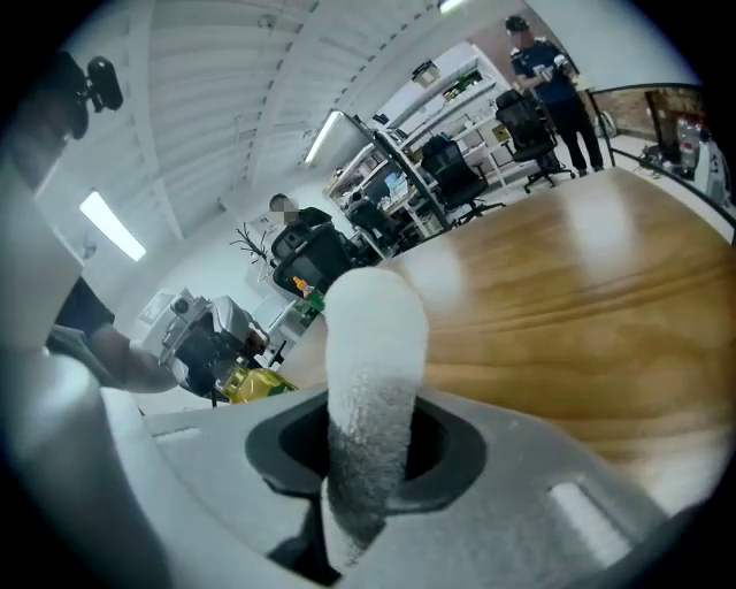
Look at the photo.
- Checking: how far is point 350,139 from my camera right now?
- Close to 3.158 m.
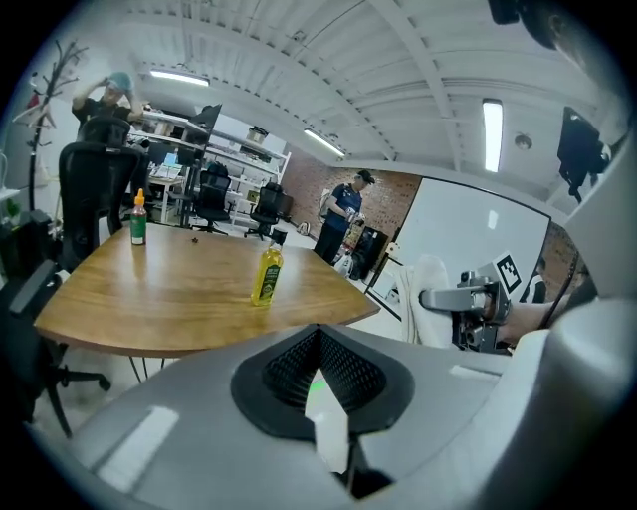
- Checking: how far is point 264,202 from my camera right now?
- Close to 2.905 m.
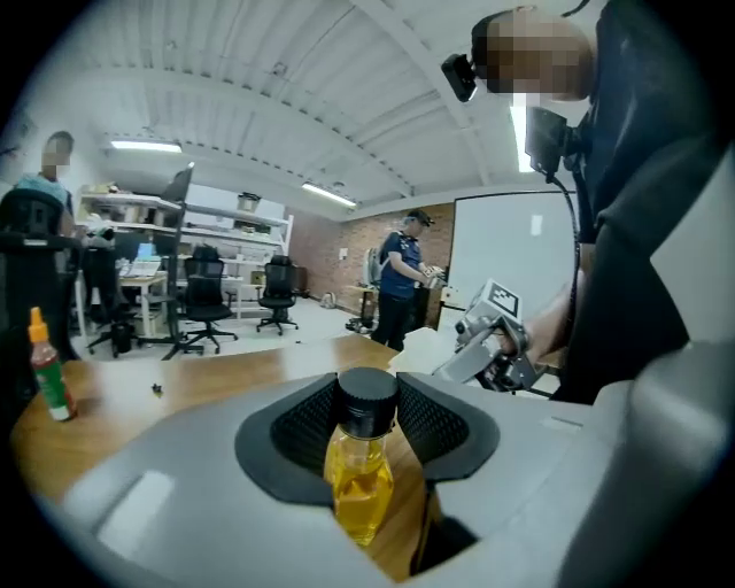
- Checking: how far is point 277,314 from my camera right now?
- Close to 2.614 m.
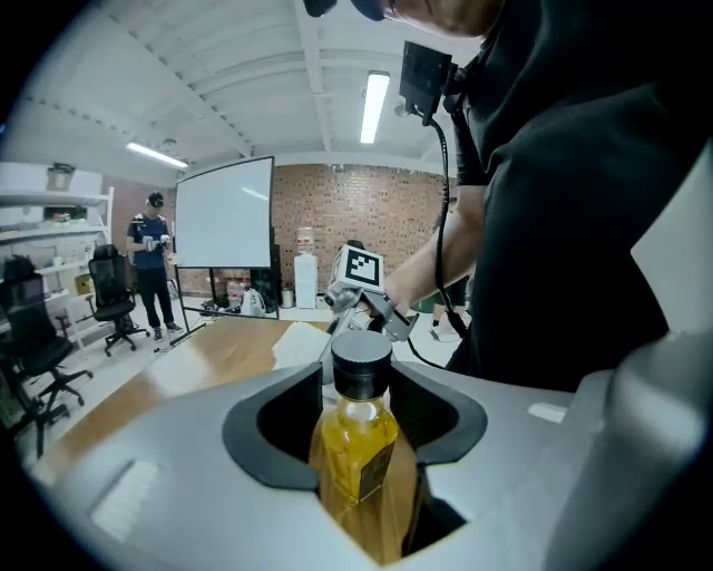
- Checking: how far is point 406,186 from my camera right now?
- Close to 2.785 m.
